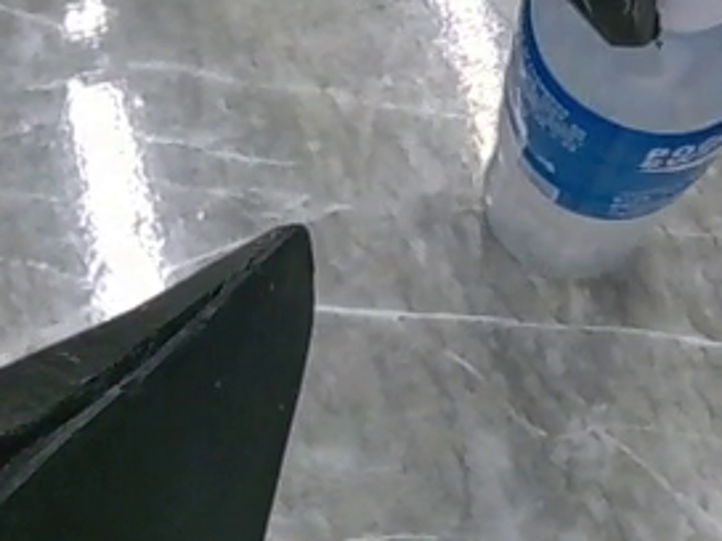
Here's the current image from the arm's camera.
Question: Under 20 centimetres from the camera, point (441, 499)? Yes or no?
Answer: no

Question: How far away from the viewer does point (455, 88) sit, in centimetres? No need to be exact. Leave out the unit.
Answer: 40

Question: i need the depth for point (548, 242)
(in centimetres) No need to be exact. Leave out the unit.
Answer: 34

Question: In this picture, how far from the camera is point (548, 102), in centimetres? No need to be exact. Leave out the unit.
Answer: 24

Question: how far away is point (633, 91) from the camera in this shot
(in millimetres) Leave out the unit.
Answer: 216

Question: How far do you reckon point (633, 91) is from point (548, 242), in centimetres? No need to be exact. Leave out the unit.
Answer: 13

